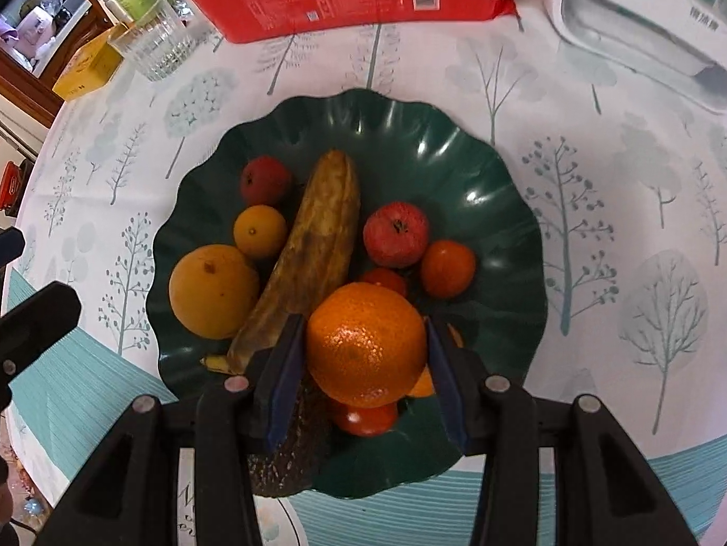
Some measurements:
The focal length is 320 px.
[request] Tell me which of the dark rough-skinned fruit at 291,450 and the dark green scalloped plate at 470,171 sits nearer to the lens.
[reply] the dark rough-skinned fruit
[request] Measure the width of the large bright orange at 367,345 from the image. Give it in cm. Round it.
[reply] approx. 4 centimeters
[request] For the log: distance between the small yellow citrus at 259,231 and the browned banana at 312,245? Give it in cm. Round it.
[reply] approx. 3 centimeters
